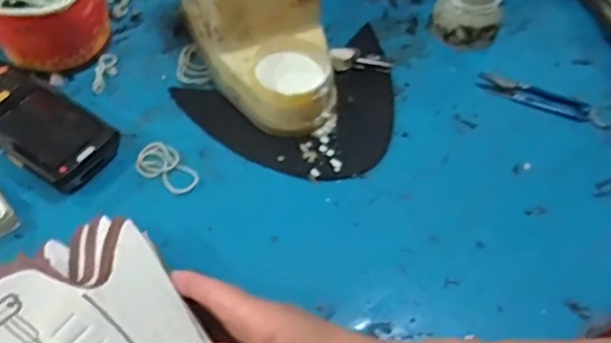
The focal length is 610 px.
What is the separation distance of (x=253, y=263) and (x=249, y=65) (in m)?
0.17

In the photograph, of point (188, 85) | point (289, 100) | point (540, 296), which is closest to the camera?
point (540, 296)

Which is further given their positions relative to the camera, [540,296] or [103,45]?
[103,45]

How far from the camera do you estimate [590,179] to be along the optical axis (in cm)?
53.1

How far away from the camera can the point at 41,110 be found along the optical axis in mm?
509

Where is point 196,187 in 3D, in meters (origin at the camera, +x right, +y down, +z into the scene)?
(-0.089, 0.013, 0.498)

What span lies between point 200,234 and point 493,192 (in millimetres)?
249

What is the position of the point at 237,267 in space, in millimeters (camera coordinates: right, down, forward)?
(-52, 74, 460)

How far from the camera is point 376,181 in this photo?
510mm

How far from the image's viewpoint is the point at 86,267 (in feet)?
1.34

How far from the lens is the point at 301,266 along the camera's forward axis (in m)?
0.46

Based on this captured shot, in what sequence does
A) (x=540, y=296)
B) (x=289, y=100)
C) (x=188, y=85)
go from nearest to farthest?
(x=540, y=296) → (x=289, y=100) → (x=188, y=85)

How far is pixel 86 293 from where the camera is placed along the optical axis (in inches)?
15.33

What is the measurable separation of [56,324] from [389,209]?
26.1 cm

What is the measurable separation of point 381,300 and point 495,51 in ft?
1.02

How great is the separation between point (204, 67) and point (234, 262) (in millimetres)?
206

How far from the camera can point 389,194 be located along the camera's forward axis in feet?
1.65

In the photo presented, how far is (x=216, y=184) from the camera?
0.50 meters

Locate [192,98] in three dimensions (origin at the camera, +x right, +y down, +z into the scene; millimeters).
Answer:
(-102, -65, 556)

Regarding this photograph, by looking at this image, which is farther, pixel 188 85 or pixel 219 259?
pixel 188 85

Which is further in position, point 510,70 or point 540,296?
point 510,70

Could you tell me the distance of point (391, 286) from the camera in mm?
457

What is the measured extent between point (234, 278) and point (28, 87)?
246 millimetres
